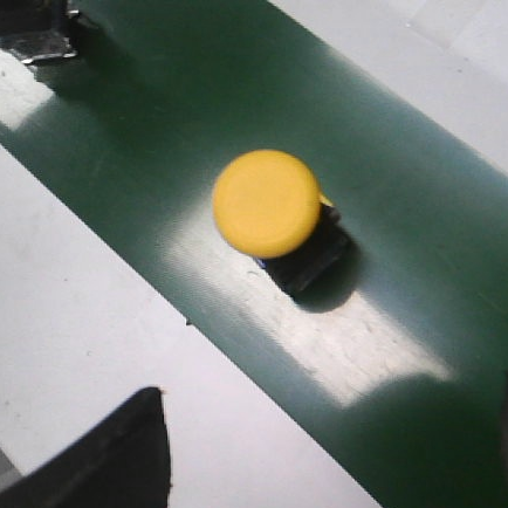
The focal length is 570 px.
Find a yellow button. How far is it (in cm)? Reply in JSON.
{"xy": [266, 196], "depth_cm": 18.8}
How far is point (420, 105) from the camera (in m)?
0.346
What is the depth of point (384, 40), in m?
0.360
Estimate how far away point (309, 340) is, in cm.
25.6
